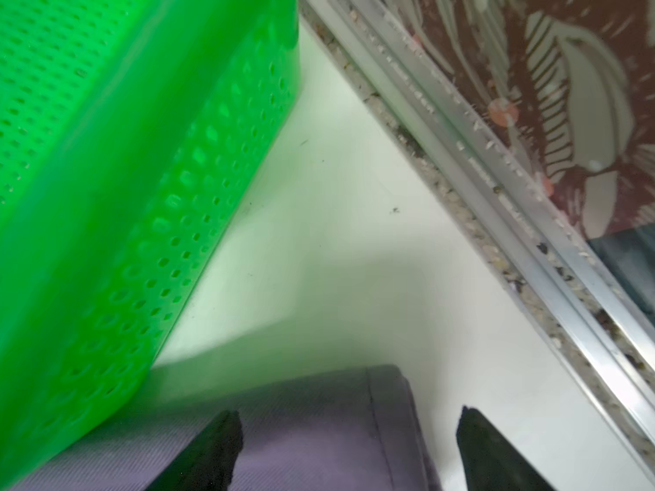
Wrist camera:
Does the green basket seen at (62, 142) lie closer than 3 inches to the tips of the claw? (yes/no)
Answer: No.
